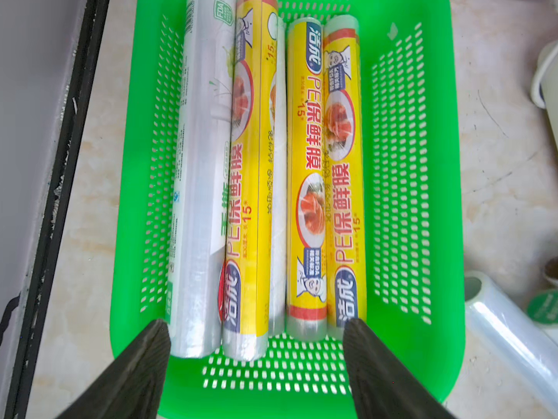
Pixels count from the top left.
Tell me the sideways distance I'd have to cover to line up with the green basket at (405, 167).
5.5 inches right.
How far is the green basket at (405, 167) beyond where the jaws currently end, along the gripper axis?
Something like 6.2 inches.
